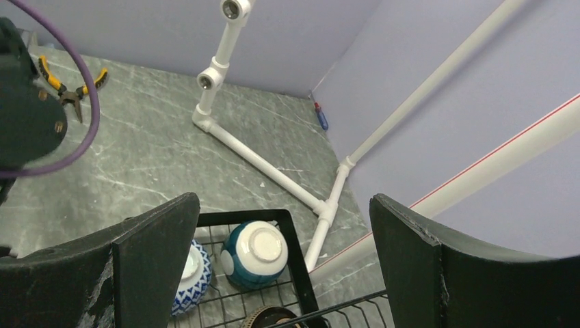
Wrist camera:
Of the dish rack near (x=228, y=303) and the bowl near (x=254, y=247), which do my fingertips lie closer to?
the bowl
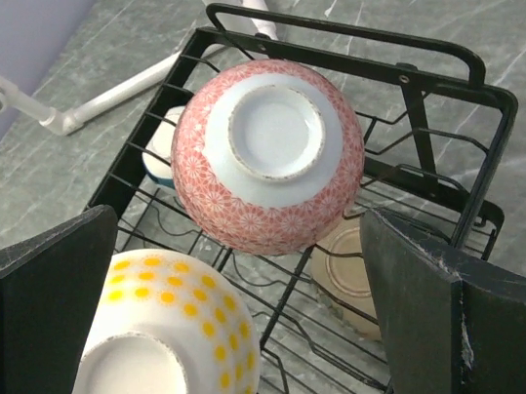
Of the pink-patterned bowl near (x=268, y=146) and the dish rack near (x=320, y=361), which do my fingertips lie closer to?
the pink-patterned bowl
